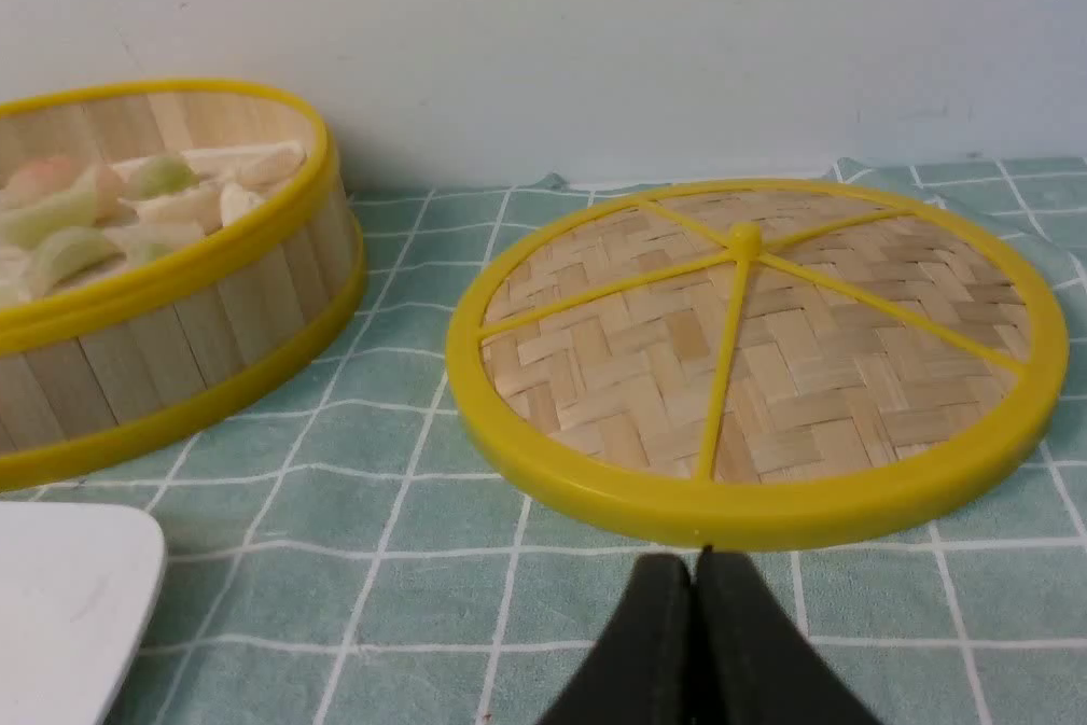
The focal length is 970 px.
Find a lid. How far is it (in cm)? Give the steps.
Position in the image: (758, 357)
Opposite edges: (447, 365), (1065, 365)
Size in the image = 1065 − 447 = 618 px
True size ≈ 22.7 cm
Distance from the camera = focal length × true size / size in the image = 970 × 22.7 / 618 = 35.6 cm
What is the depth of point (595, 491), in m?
0.314
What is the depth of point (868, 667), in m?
0.276
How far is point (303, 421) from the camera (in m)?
0.382
